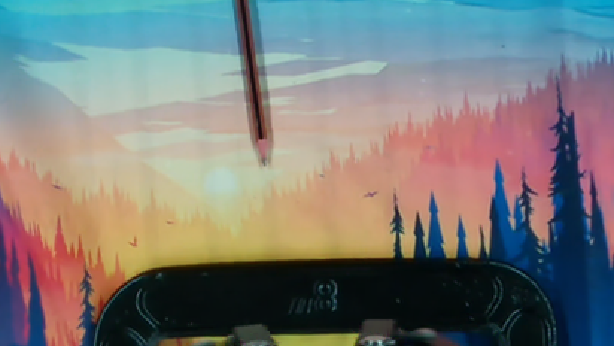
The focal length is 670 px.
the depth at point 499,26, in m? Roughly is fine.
Approximately 0.44 metres
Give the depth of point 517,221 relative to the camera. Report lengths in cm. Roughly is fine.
Approximately 44 centimetres
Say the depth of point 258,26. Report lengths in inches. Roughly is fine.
Approximately 18 inches
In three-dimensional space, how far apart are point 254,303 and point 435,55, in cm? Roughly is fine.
Approximately 20 centimetres
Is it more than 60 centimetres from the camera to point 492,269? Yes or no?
No
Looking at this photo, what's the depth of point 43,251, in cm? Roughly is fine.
Approximately 46 centimetres
